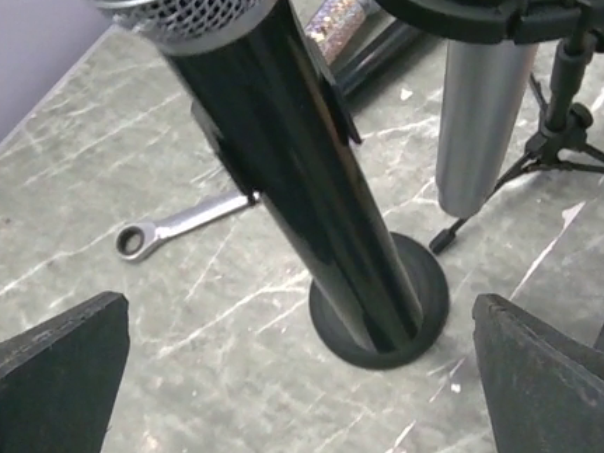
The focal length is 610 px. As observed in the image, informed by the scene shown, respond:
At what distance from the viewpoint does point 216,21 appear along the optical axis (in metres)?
0.133

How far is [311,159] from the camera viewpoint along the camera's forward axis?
0.177 metres

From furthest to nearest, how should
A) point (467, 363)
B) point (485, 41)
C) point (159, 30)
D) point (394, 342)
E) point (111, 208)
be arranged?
1. point (111, 208)
2. point (467, 363)
3. point (394, 342)
4. point (485, 41)
5. point (159, 30)

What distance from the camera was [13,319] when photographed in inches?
22.64

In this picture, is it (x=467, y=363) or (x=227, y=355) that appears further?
(x=227, y=355)

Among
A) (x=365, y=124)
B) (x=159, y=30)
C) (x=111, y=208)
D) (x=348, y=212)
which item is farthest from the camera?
(x=111, y=208)

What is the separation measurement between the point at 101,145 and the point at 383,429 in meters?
0.390

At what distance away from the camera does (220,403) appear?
1.608 feet

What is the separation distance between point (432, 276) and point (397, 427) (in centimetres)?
11.5

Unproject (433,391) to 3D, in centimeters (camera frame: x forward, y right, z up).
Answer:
(44.9, 9.8, -12.3)

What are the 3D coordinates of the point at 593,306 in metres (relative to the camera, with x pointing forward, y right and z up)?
(0.440, 0.215, -0.059)

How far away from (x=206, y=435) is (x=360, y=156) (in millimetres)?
265

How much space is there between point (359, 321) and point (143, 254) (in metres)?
0.332

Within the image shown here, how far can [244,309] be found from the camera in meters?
0.513

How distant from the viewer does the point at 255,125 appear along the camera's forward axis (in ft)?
0.535

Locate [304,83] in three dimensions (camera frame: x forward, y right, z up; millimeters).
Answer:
(160, 1, 37)

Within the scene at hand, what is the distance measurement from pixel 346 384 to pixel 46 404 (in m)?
0.381

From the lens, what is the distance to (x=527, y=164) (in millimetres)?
472

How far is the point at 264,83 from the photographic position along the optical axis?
0.501 ft

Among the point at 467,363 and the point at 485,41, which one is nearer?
the point at 485,41

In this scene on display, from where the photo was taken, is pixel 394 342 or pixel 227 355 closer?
pixel 394 342

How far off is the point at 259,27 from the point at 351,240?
95 mm

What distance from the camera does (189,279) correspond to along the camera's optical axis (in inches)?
21.14
